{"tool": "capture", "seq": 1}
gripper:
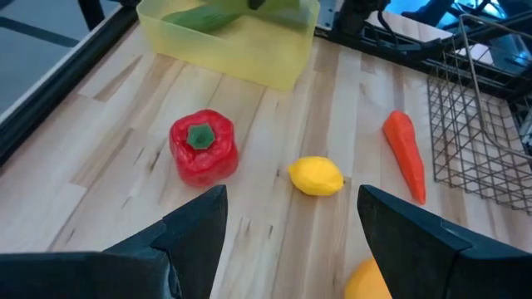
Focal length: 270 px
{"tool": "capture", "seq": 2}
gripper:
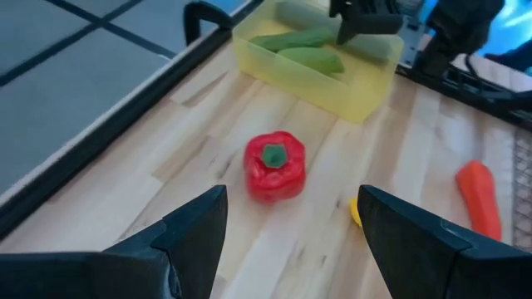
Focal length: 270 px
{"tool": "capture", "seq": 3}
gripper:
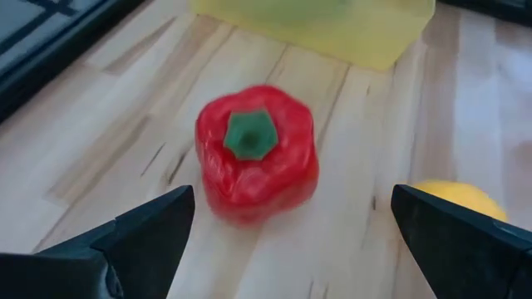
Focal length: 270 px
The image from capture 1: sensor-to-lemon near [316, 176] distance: 32.2 centimetres
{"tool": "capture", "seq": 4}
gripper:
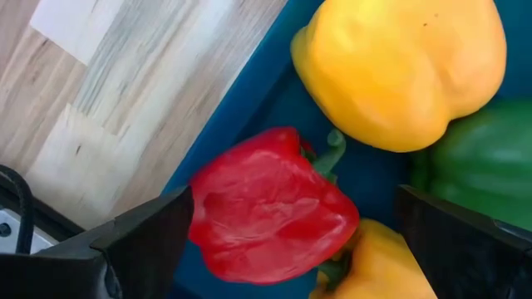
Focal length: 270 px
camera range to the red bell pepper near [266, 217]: 11.9 centimetres
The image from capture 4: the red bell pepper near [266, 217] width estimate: 6.7 centimetres
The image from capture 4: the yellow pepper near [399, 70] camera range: 10.1 centimetres
